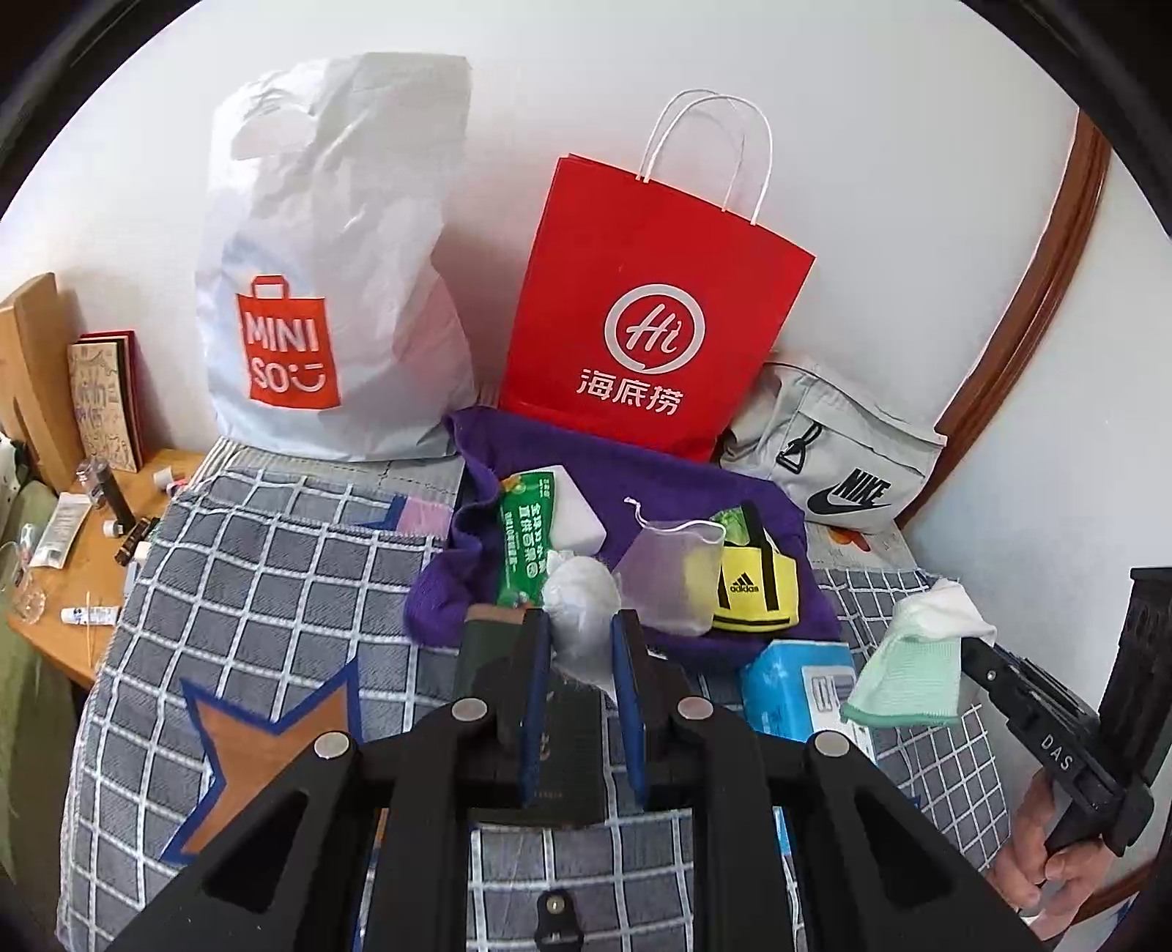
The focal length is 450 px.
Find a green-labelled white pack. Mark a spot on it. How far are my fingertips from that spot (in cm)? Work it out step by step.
Where the fingertips would meet: pixel (577, 626), depth ≈ 13.1 cm
Green-labelled white pack: pixel (546, 526), depth ≈ 32.9 cm
Ahead = object depth - fingertip depth = 32.9 - 13.1 = 19.8 cm
Right of the fingertips ≈ -2.3 cm
Down from the fingertips ≈ -2.2 cm
Total distance = sqrt(ahead^2 + right^2 + down^2) = sqrt(19.8^2 + (-2.3)^2 + (-2.2)^2) = 20.1 cm
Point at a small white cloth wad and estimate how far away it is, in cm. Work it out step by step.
Location: (581, 611)
Edge pixels: (576, 679), (584, 557)
Span in pixels = sqrt((584 - 576)^2 + (679 - 557)^2) = 122 px
Physical span ≈ 3.5 cm
Distance = focal length * physical span / span in pixels = 450 * 3.5 / 122 = 12.9 cm
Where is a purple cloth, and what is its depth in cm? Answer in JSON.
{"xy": [659, 477], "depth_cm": 44.6}
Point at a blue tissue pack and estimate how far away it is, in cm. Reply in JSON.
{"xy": [799, 680], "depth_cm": 27.5}
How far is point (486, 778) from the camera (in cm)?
6.6
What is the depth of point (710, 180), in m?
0.35
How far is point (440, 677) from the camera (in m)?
0.27
